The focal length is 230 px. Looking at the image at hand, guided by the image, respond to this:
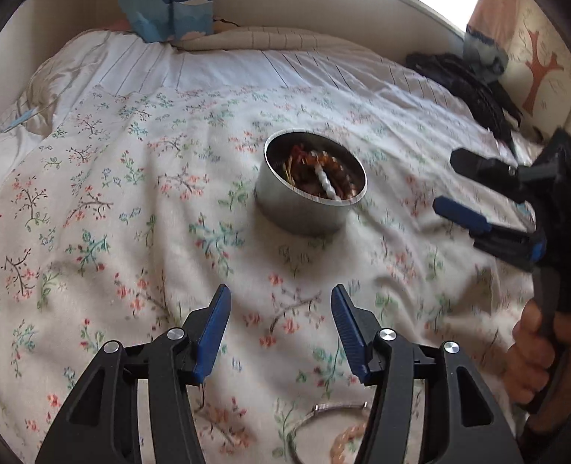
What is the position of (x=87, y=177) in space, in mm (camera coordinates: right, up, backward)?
(-220, 61, -179)

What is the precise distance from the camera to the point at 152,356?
0.195 ft

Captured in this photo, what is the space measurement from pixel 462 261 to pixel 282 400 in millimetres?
220

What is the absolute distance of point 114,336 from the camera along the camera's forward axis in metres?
0.120

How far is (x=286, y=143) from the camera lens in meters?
0.215

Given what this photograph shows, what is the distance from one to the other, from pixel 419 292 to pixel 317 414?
140 millimetres

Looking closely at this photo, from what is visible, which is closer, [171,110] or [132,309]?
[132,309]

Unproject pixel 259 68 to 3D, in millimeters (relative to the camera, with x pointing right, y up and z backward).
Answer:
(-62, 411, -469)

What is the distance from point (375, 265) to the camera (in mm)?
193

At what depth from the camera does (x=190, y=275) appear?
0.504 ft

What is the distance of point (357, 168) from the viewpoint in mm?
213

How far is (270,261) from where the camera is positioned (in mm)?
178

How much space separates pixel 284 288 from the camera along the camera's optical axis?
0.545 feet

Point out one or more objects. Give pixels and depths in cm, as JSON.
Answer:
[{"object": "floral bedspread", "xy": [132, 213], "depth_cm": 18.8}]

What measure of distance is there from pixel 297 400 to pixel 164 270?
0.431ft

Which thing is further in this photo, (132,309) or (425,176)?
(425,176)

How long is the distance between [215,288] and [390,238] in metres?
0.173

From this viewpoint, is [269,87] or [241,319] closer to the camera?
[241,319]
